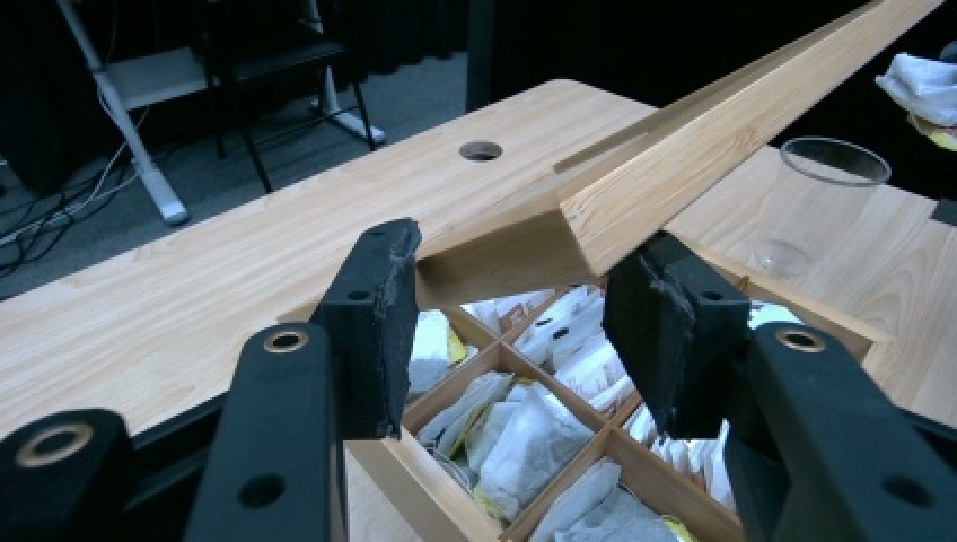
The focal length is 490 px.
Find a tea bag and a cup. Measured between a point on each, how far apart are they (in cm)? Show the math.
Tea bag: at (542, 439), depth ~ 22.4 cm
Cup: at (831, 175), depth ~ 36.7 cm
Gap in the image plane ~ 28.1 cm
Depth gap = 36.7 - 22.4 = 14.3 cm
Distance = sqrt(gap in the image plane**2 + depth gap**2) = sqrt(28.1**2 + 14.3**2) = 31.5 cm
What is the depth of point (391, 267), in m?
0.091
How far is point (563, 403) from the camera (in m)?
0.230
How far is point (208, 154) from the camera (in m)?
1.898
